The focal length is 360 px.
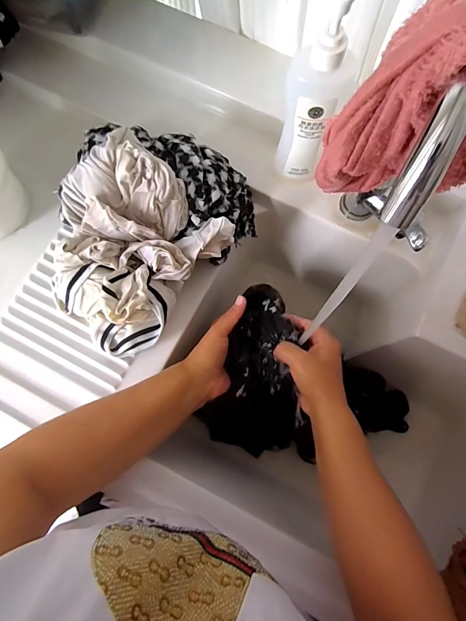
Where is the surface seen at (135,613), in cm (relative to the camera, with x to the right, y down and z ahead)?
(-6.0, 18.6, 22.2)

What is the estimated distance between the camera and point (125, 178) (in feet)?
1.24

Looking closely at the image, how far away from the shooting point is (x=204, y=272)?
1.568 feet

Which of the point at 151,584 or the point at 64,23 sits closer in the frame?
the point at 151,584

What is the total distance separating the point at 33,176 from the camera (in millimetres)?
572

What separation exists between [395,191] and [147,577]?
294mm

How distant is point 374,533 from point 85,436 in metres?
0.28

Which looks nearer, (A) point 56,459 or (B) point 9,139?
(A) point 56,459

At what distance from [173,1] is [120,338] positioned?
1.788 ft

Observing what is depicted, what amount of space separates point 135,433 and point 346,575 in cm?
24.3

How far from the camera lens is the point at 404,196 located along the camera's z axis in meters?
0.22

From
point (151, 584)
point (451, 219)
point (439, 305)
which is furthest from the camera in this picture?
point (451, 219)

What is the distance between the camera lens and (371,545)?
0.33 metres

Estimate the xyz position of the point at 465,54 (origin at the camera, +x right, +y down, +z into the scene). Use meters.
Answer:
(0.114, -0.126, 0.178)

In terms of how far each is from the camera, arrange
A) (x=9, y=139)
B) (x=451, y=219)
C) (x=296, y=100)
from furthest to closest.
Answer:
(x=9, y=139) → (x=451, y=219) → (x=296, y=100)

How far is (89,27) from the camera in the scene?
20.18 inches

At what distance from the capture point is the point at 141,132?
0.47 metres

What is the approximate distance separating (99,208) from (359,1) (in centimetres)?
35.0

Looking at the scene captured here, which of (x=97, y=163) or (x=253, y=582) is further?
(x=97, y=163)

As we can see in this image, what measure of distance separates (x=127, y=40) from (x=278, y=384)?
567mm

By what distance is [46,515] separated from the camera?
1.130 feet

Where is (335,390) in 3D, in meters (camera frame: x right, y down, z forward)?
(0.111, 0.087, 0.393)

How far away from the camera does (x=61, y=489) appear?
0.34 m
